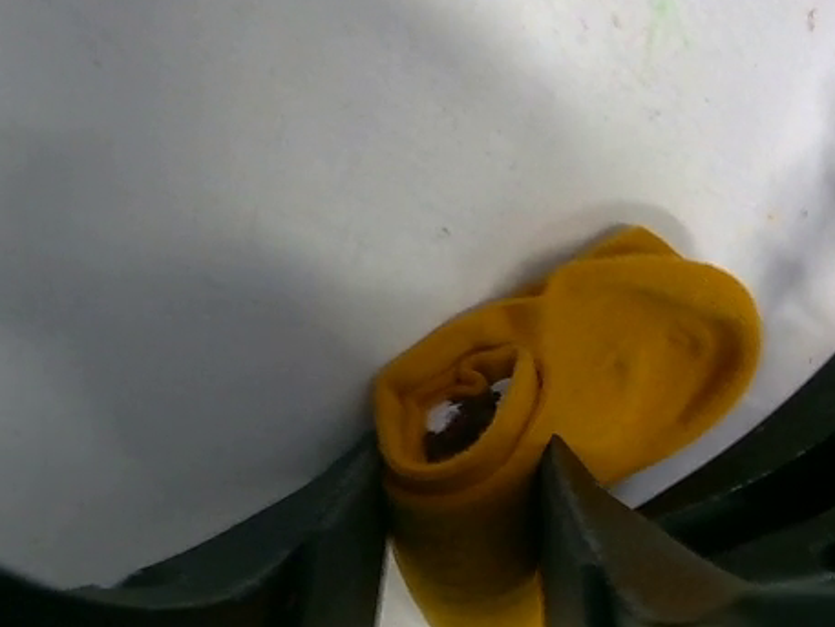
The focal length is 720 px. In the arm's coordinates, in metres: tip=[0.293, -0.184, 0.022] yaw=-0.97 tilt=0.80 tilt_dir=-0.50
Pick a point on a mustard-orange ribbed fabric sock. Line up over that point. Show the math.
Mustard-orange ribbed fabric sock: at (625, 351)
Where the gripper would land: (462, 446)
Error right in the picture ≈ 0.049 m
Error up in the picture ≈ 0.005 m
Picture right, in the arm's axes = (cos(yaw), sin(yaw)) = (cos(-0.97), sin(-0.97)) = (0.565, -0.825)
Picture up, in the arm's axes = (-sin(yaw), cos(yaw)) = (0.825, 0.565)
Move = error right × picture right + error up × picture up = 0.049 × (0.565, -0.825) + 0.005 × (0.825, 0.565) = (0.032, -0.038) m
New position = tip + move = (0.293, -0.184) + (0.032, -0.038) = (0.325, -0.222) m
Distance to move = √(0.032² + (-0.038)²) = 0.050 m
Lined up already (within 0.02 m)? 0.050 ≥ 0.02, so no
